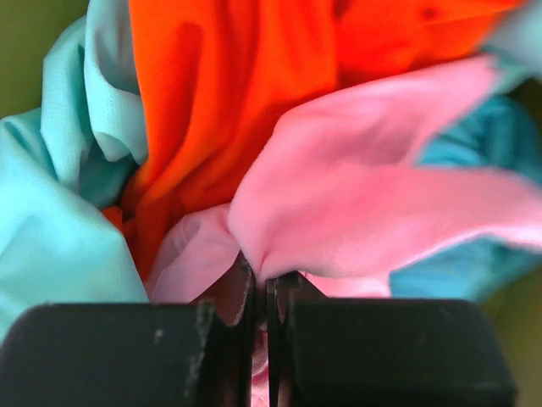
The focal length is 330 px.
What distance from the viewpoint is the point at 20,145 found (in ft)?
0.464

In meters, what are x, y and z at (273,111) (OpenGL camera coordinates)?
(0.001, 0.040, -0.141)

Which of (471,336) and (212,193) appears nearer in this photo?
(471,336)

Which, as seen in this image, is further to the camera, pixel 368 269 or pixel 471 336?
pixel 368 269

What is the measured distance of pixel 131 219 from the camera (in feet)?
0.526

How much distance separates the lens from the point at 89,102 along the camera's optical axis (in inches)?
5.24

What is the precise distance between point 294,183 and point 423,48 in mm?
79

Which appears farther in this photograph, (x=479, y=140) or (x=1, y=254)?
(x=479, y=140)

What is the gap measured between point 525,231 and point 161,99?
13.9 cm

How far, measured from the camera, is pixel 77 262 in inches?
5.52

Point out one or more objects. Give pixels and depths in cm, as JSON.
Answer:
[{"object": "orange t-shirt", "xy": [238, 76], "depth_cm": 13.6}, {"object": "pink t-shirt", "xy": [364, 204], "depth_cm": 11.9}, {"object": "teal t-shirt", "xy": [51, 246], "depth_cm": 14.0}]

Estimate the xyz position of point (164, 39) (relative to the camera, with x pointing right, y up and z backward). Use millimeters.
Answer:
(-39, 60, -120)

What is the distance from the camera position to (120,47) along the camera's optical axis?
5.27 inches

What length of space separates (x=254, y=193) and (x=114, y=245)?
68 mm

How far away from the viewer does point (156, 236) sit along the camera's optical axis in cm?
16.1

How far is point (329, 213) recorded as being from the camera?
0.118m

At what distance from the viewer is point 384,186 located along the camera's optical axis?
123 mm

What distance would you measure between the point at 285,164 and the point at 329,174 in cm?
1.7
